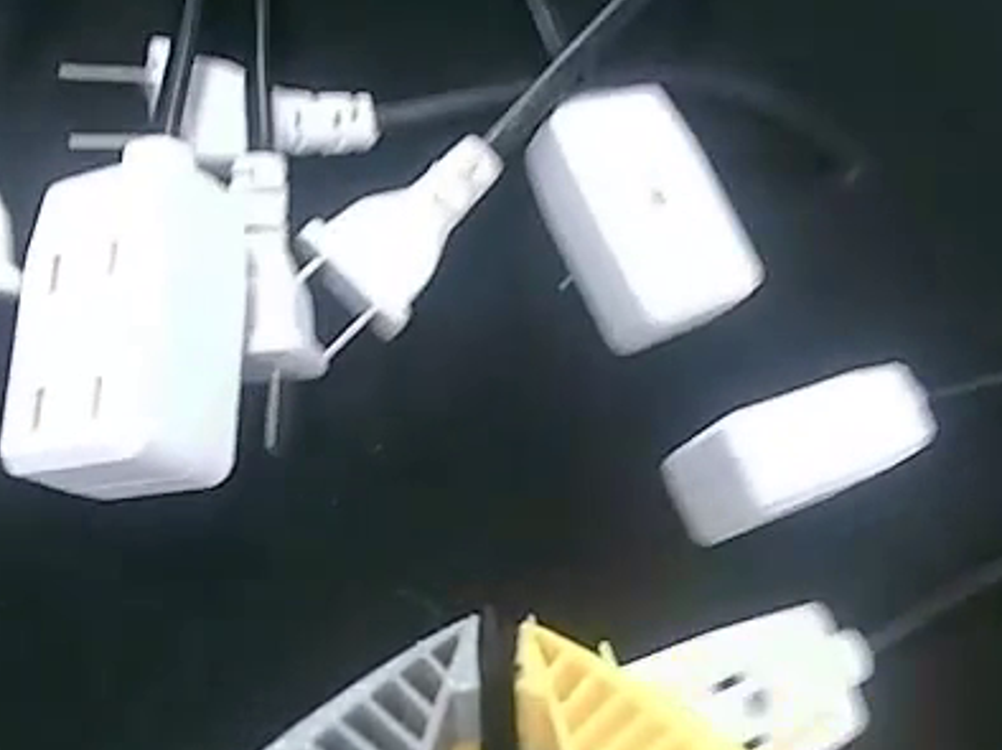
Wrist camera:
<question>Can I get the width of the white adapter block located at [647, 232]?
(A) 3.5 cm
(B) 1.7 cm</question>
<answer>A</answer>
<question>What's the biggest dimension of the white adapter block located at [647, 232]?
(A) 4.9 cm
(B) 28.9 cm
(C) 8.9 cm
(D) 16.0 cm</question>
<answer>A</answer>
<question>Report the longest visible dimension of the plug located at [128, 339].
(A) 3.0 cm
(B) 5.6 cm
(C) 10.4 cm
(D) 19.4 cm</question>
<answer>B</answer>
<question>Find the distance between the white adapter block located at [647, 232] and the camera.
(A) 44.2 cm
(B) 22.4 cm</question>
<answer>B</answer>
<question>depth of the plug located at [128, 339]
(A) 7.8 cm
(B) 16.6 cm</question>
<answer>B</answer>
